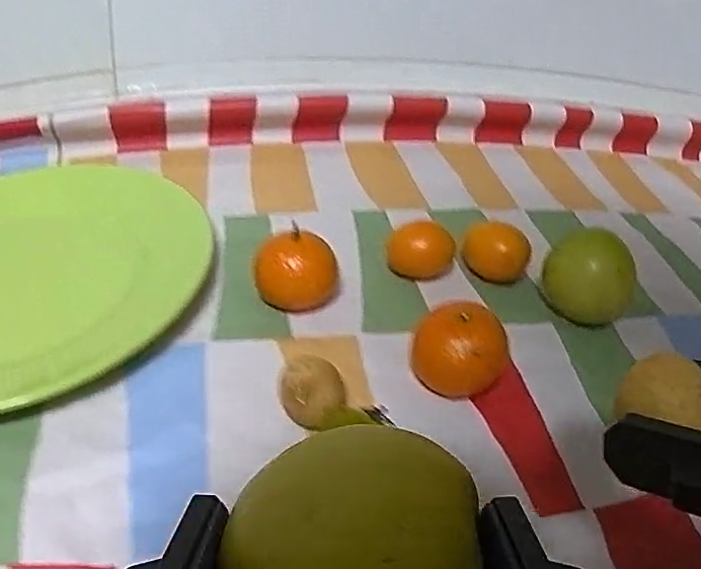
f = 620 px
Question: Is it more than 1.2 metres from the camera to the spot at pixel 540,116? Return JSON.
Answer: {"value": false}

